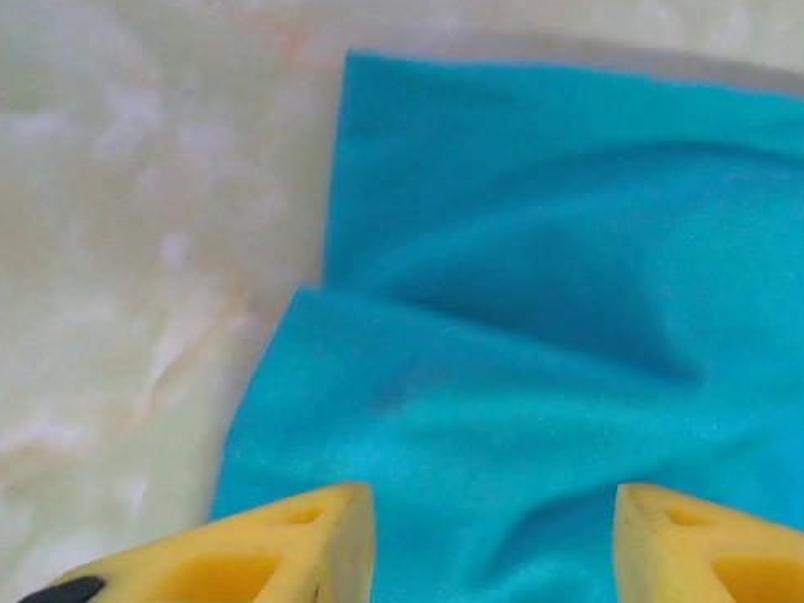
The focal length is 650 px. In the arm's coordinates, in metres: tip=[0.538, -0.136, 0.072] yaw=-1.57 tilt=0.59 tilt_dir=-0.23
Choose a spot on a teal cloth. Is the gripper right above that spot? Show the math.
Teal cloth: pixel (601, 280)
Where the gripper would land: (466, 430)
Error right in the image ≈ 0.031 m
Error up in the image ≈ 0.031 m
Image right, in the arm's axes = (cos(yaw), sin(yaw)) = (cos(-1.57), sin(-1.57)) = (0.001, -1.000)
Image up, in the arm's axes = (-sin(yaw), cos(yaw)) = (1.000, 0.001)
Move = error right × image right + error up × image up = 0.031 × (0.001, -1.000) + 0.031 × (1.000, 0.001) = (0.031, -0.031) m
New position = tip + move = (0.538, -0.136) + (0.031, -0.031) = (0.569, -0.167) m
Distance to move = √(0.031² + (-0.031)²) = 0.044 m
Lined up (within 0.02 m)? 0.044 ≥ 0.02, so no
